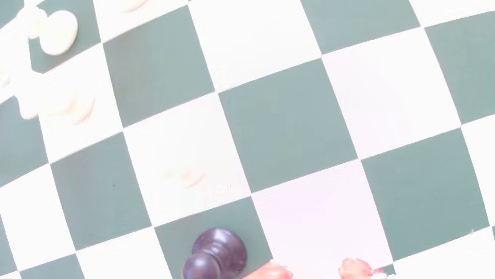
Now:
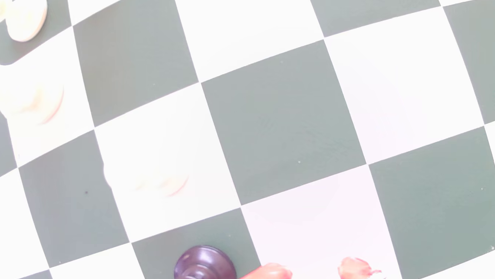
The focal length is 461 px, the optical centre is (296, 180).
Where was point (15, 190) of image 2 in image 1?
[46, 184]
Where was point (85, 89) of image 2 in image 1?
[116, 95]
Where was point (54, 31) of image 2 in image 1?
[85, 47]
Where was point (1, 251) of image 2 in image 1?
[29, 240]
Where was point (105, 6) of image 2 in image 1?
[133, 23]
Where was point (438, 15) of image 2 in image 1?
[419, 35]
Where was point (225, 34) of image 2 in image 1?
[239, 50]
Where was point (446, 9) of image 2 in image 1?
[427, 29]
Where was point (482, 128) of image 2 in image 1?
[459, 129]
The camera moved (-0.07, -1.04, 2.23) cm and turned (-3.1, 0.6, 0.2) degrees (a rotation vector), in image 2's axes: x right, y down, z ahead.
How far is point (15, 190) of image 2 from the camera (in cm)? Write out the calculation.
In image 1: (46, 184)
Lens distortion: too large to triangulate
Depth by eye ≈ 13.4 cm
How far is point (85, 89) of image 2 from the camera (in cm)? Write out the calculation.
In image 1: (116, 95)
Lens distortion: too large to triangulate
Depth by eye ≈ 13.0 cm
